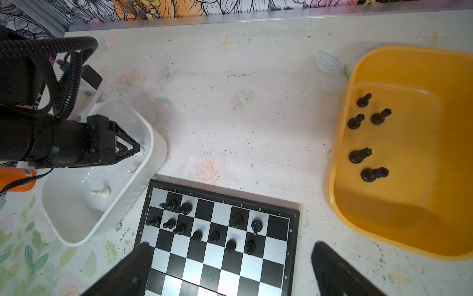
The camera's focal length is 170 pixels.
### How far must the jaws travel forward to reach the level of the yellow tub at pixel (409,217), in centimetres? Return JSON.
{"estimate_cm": 11.4}

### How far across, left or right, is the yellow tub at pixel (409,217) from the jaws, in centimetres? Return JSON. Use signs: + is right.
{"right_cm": 26.4}

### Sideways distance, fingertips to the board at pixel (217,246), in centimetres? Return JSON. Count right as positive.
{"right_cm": -2.2}

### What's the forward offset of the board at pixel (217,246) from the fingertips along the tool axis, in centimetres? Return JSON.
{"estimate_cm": 12.4}

